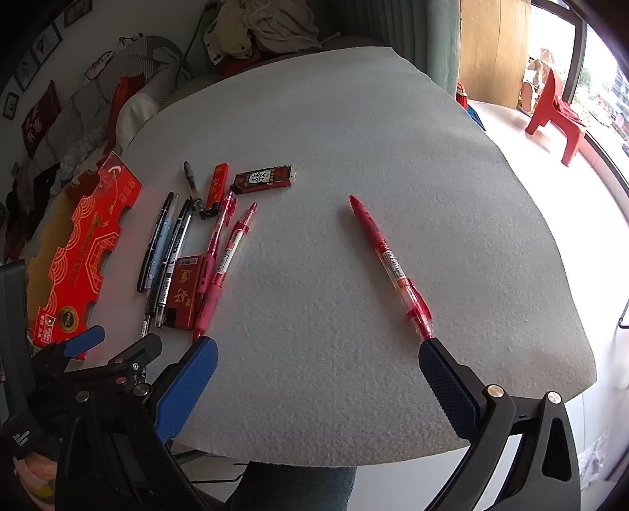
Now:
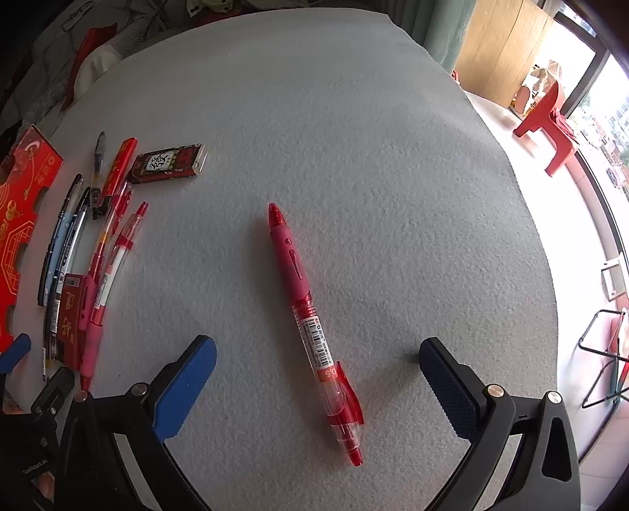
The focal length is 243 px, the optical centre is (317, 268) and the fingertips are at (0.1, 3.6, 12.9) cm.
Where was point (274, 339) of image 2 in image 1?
[365, 271]
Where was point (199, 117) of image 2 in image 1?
[277, 148]
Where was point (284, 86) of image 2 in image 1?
[335, 122]
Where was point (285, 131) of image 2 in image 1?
[347, 153]
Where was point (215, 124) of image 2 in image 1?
[293, 152]
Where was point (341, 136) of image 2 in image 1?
[384, 153]
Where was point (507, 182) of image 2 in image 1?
[501, 166]
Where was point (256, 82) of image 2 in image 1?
[313, 120]
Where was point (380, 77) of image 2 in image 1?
[401, 106]
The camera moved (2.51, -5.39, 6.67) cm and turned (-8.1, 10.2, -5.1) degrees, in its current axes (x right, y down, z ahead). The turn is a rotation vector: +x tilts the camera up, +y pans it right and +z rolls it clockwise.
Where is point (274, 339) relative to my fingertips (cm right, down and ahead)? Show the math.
Match in image 1: (365, 271)
Lens distortion: small
Corrected for the turn = (365, 271) rotated by (8.1, -10.2, 5.1) degrees = (322, 239)
Shift in y = 239 - 339 = -100 px
Pixels from centre = 239 - 268 = -29 px
Depth = (focal length × move down - pixels from centre × move ahead) / shift = (243 × (-5.39) - (-29) × 6.67) / (-100) = (-1309.77 - (-193.43)) / (-100) = -1116.34 / (-100) = 11.2 cm
Right of the camera ≈ -2.1 cm
Down from the camera ≈ 3.4 cm
Offset = (right, down, depth) - fingertips = (-2.1, 3.4, 11.2) - (0.1, 3.6, 12.9) = (-2.2, -0.2, -1.7) cm
Between the fingers? maybe
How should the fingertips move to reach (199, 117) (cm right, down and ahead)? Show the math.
Match in image 1: (277, 148)
Lens distortion: too large to triangulate
Estimated depth ≈ 15.6 cm
Right of the camera ≈ -9.9 cm
Down from the camera ≈ -12.6 cm
Offset = (right, down, depth) - fingertips = (-9.9, -12.6, 15.6) - (0.1, 3.6, 12.9) = (-10.0, -16.2, 2.7) cm
Between the fingers? no
